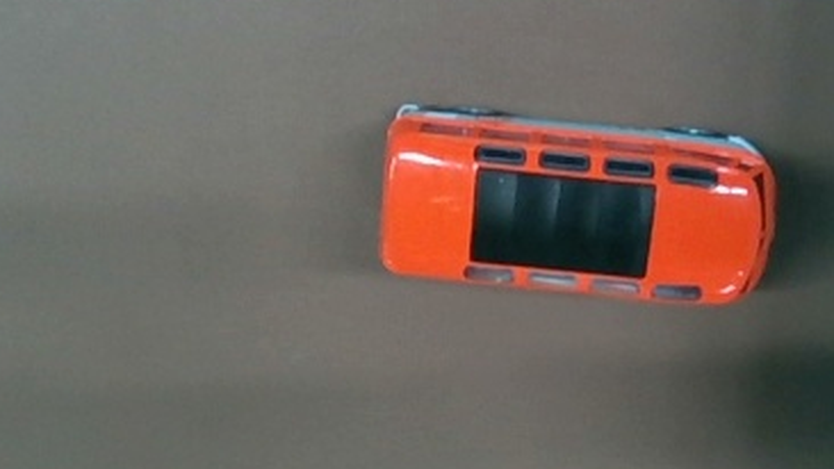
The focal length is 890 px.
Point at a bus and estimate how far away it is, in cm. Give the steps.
Position in the image: (573, 206)
Endpoints: (571, 289), (586, 124)
Span in pixels = √((586 − 571)² + (289 − 124)²) = 166 px
Physical span ≈ 4.9 cm
Distance = focal length × physical span / span in pixels = 890 × 4.9 / 166 = 26.3 cm
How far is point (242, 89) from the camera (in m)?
0.299
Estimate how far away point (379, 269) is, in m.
0.310
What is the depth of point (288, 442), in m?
0.322
